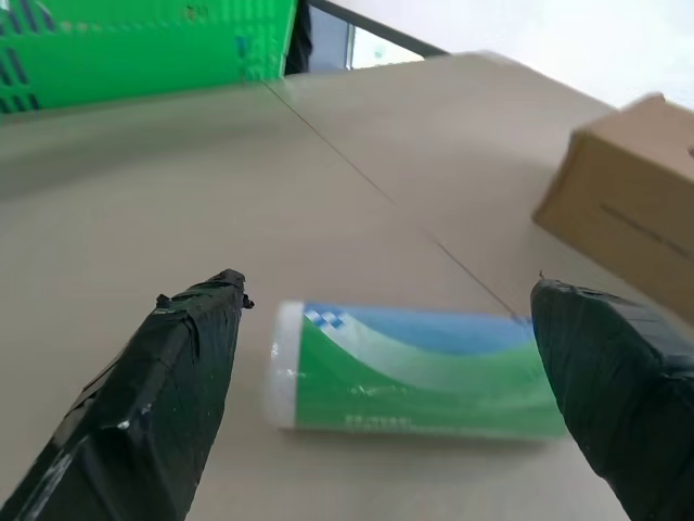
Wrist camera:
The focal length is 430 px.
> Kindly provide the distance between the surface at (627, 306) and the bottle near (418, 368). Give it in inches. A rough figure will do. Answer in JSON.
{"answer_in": 4}
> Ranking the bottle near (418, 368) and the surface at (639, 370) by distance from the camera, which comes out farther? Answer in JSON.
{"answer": "bottle near (418, 368)"}
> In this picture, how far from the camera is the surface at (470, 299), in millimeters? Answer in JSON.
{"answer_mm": 274}
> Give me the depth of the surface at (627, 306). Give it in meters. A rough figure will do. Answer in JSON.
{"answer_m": 0.07}
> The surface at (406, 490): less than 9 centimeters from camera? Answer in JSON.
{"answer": false}
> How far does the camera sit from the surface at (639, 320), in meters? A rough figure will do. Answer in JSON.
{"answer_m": 0.07}
